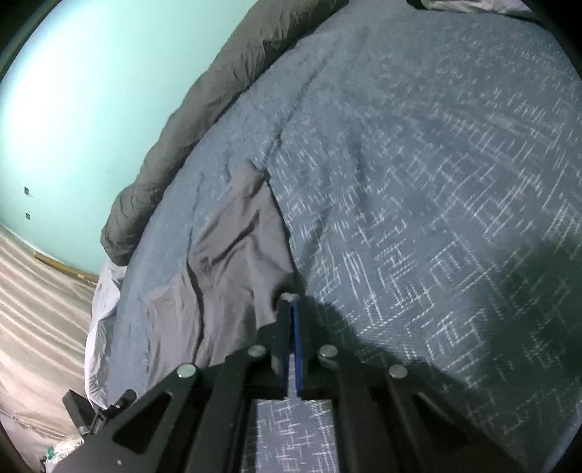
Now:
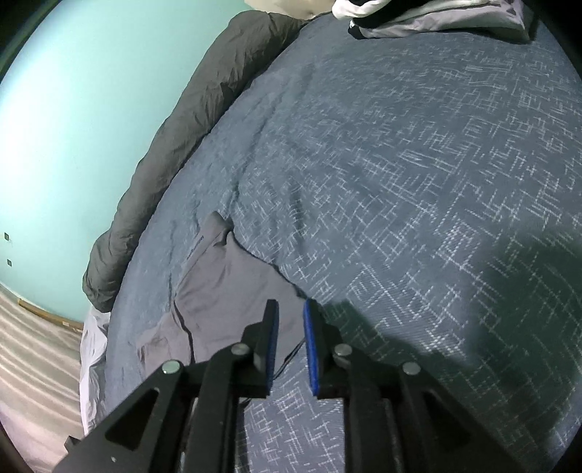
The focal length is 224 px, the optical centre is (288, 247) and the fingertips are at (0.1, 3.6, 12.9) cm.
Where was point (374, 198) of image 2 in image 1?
[464, 156]
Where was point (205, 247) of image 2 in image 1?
[231, 200]
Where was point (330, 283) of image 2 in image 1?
[405, 252]
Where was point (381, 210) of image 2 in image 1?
[474, 170]
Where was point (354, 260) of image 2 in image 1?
[440, 226]
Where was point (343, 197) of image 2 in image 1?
[422, 151]
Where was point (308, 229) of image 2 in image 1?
[373, 183]
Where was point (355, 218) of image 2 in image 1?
[441, 175]
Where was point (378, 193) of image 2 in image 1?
[468, 152]
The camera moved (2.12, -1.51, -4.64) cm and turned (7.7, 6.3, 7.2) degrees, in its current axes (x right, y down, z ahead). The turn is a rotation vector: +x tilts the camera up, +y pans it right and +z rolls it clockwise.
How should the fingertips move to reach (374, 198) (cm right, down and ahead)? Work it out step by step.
Match in image 1: (464, 156)
Lens distortion: too large to triangulate
Depth: about 16.0 cm
Right of the camera: about 6.6 cm
Down from the camera: about -3.8 cm
From the fingertips = (right, down, depth) - fingertips = (6.6, -3.8, 16.0) - (0.1, 3.6, 12.9) = (6.5, -7.4, 3.1) cm
Would closing now pinch that exact spot? no
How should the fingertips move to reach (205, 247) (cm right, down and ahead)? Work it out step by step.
Match in image 1: (231, 200)
Lens distortion: too large to triangulate
Depth: about 30.4 cm
Right of the camera: about -11.8 cm
Down from the camera: about 0.1 cm
From the fingertips = (right, down, depth) - fingertips = (-11.8, 0.1, 30.4) - (0.1, 3.6, 12.9) = (-11.9, -3.5, 17.5) cm
Would closing now pinch that exact spot? no
